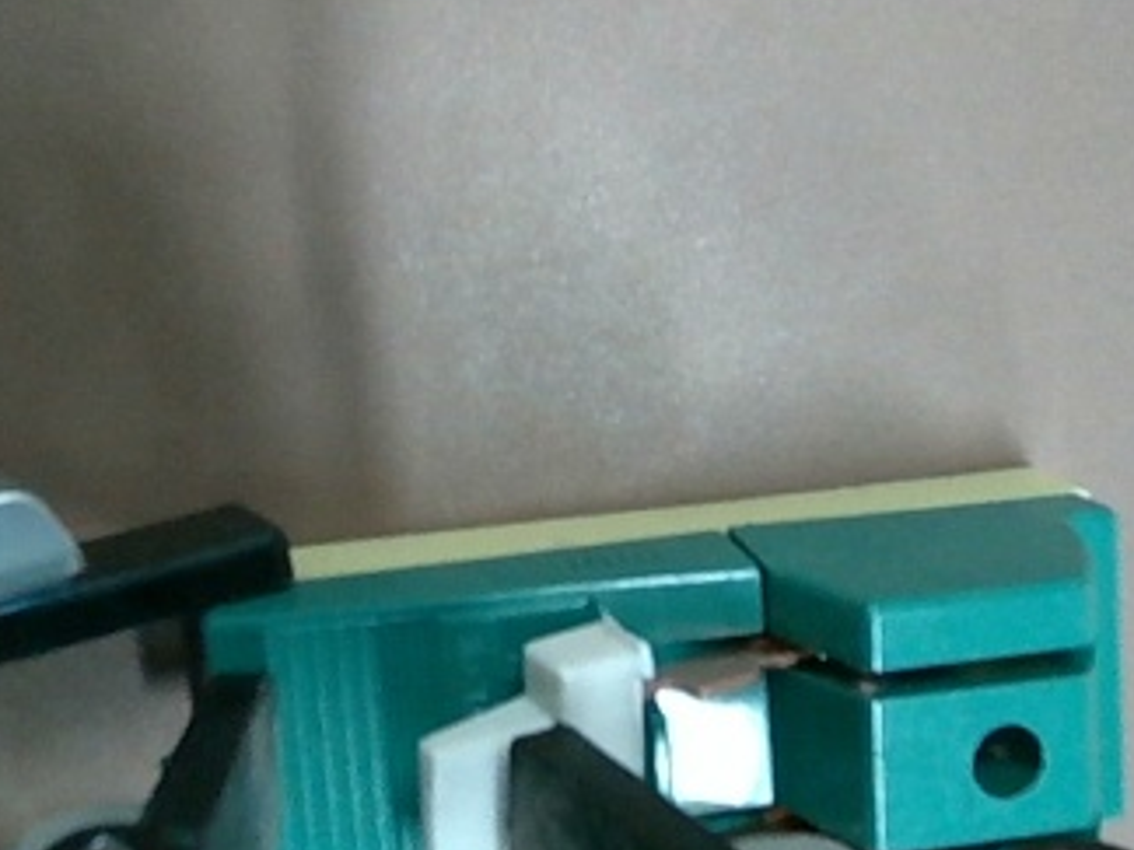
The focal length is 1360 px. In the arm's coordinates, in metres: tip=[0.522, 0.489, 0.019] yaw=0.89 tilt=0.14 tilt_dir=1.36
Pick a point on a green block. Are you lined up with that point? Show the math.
Green block: pixel (376, 662)
Spot straight below the gripper: (399, 777)
Error right in the image ≈ -0.003 m
Error up in the image ≈ 0.016 m
Image right, in the arm's axes = (cos(yaw), sin(yaw)) = (cos(0.89), sin(0.89)) = (0.629, 0.777)
Image up, in the arm's axes = (-sin(yaw), cos(yaw)) = (-0.777, 0.629)
Move = error right · image right + error up · image up = -0.003 · (0.629, 0.777) + 0.016 · (-0.777, 0.629) = (-0.014, 0.008) m
Target = tip + move = (0.522, 0.489) + (-0.014, 0.008) = (0.508, 0.497) m
Length of the move = √((-0.014)² + 0.008²) = 0.016 m
Lined up (within 0.02 m)? 0.016 < 0.02, so yes
